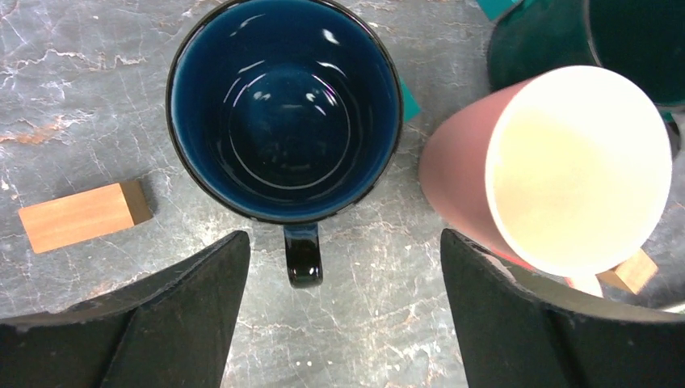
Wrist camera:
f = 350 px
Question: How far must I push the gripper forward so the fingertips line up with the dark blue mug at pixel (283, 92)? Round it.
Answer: Around 9 centimetres to go.

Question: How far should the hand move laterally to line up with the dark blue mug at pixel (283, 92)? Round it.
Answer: Roughly 3 centimetres to the left.

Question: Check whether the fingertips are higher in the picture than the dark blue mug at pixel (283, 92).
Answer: No.

